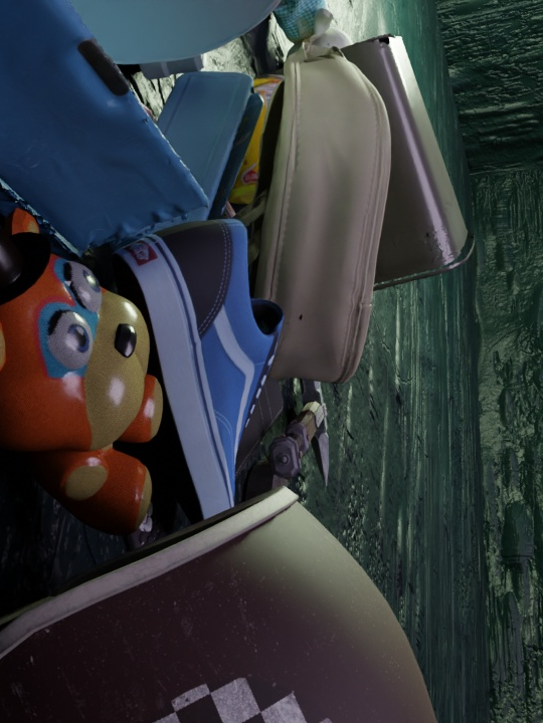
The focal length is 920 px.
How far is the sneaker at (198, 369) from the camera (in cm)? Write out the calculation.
Opposite edges: (173, 227), (231, 508)
Physical size parallel to the image plane ≈ 18.1 cm
Apparent size = √((231 - 173)² + (508 - 227)²) = 287 px
Distance from the camera = focal length × physical size / apparent size = 920 × 18.1 / 287 = 58.0 cm
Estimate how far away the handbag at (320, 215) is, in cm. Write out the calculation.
Opposite edges: (337, 52), (305, 378)
Physical size parallel to the image plane ≈ 25.4 cm
Apparent size = √((337 - 305)² + (378 - 52)²) = 328 px
Distance from the camera = focal length × physical size / apparent size = 920 × 25.4 / 328 = 71.2 cm
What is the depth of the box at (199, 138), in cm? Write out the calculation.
Opposite edges: (223, 72), (166, 228)
Physical size parallel to the image plane ≈ 11.6 cm
Apparent size = √((223 - 166)² + (228 - 72)²) = 166 px
Distance from the camera = focal length × physical size / apparent size = 920 × 11.6 / 166 = 64.3 cm
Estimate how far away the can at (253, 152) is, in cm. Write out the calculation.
Opposite edges: (269, 75), (238, 206)
Physical size parallel to the image plane ≈ 12.1 cm
Apparent size = √((269 - 238)² + (206 - 75)²) = 135 px
Distance from the camera = focal length × physical size / apparent size = 920 × 12.1 / 135 = 82.5 cm
